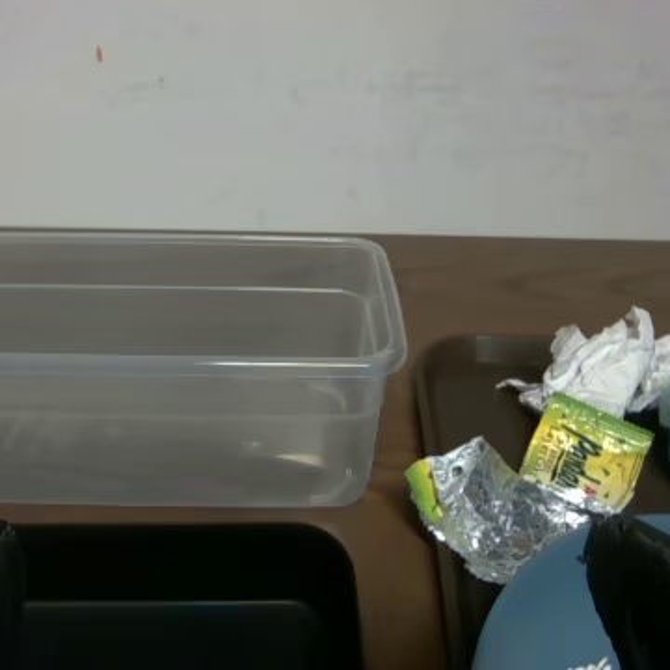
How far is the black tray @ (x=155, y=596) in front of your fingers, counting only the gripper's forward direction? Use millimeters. 118 millimeters.
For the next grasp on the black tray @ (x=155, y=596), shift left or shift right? Left.
